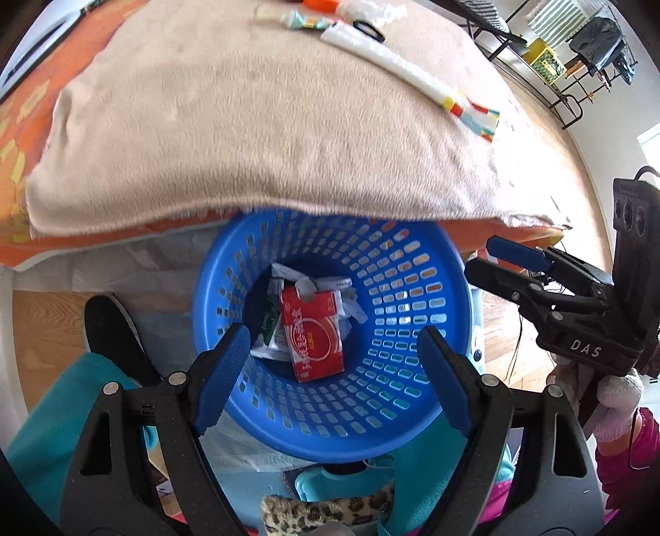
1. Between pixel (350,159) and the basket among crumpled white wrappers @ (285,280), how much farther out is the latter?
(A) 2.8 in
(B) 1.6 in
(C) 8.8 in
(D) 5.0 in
(C) 8.8 in
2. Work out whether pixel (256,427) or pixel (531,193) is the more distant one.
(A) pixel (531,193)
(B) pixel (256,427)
(A) pixel (531,193)
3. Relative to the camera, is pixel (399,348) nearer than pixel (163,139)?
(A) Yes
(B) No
(B) No
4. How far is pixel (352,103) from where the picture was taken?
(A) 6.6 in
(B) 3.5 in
(A) 6.6 in
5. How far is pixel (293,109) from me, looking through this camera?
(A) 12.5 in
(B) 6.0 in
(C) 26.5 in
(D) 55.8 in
(B) 6.0 in
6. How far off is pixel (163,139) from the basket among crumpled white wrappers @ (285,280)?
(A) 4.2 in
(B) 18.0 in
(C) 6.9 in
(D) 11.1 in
(D) 11.1 in
